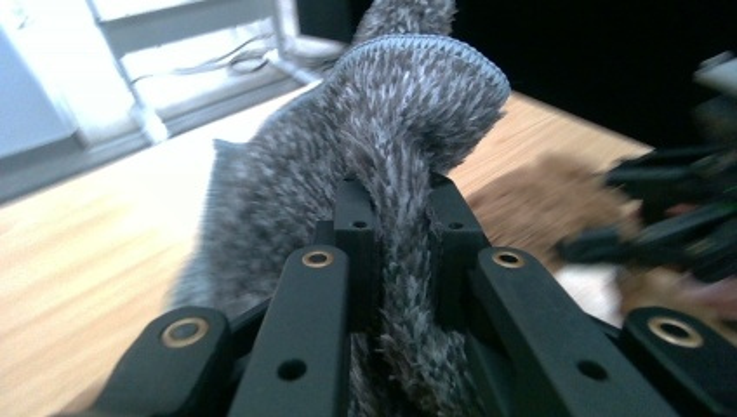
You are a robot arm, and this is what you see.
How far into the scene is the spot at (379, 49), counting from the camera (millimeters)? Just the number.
103
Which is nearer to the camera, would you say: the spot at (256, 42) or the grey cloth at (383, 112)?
grey cloth at (383, 112)
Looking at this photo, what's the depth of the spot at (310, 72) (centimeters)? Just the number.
195.9
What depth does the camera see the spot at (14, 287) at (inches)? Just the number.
12.1
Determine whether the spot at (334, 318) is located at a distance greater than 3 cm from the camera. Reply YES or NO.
YES
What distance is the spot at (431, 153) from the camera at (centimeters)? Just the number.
10.2
